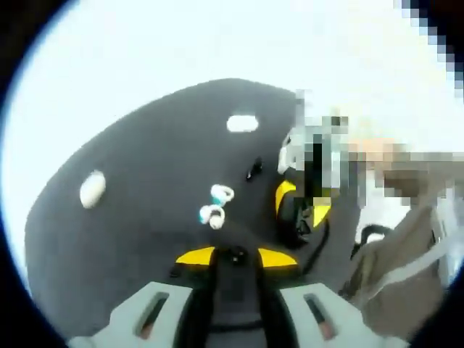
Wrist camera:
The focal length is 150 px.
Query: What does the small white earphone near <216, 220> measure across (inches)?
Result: about 1.1 in
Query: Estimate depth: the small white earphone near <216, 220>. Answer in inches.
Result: about 6.3 in
